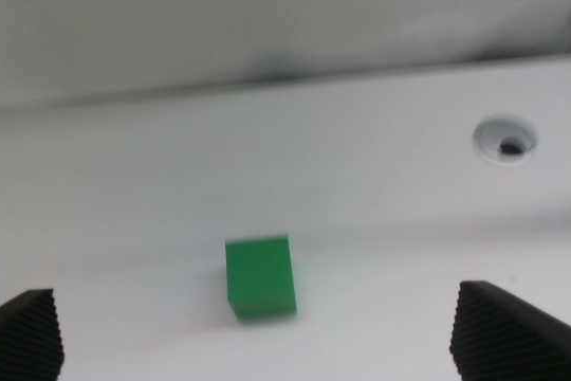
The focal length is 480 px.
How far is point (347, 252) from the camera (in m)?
0.423
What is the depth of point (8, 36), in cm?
47.1
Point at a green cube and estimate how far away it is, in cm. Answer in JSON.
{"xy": [260, 289], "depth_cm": 36.3}
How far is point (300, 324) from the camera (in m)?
0.397
